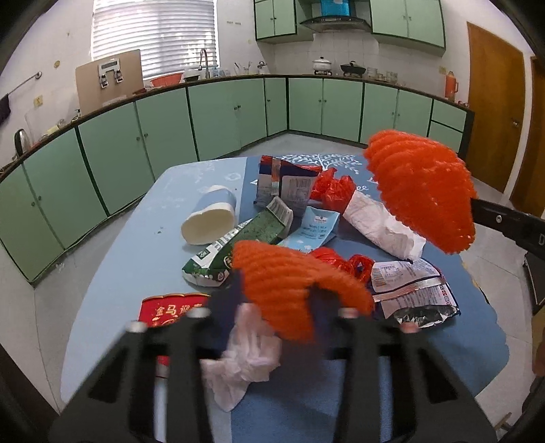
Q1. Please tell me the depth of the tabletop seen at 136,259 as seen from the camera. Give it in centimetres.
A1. Approximately 25.3cm.

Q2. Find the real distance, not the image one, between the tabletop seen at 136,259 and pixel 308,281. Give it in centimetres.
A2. Approximately 26.8cm.

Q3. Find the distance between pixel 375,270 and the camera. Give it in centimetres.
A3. Approximately 20.0cm.

